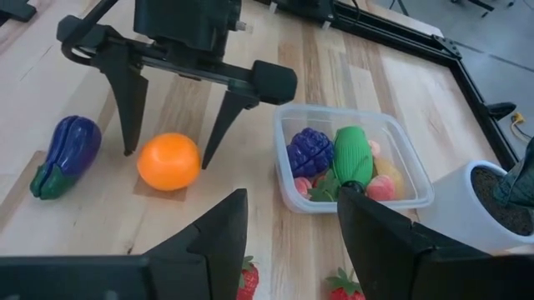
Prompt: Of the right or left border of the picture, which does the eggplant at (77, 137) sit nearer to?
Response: left

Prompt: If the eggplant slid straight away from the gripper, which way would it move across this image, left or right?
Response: left

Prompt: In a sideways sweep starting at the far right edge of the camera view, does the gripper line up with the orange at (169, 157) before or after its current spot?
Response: after

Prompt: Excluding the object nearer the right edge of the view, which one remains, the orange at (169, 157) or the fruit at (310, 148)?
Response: the orange

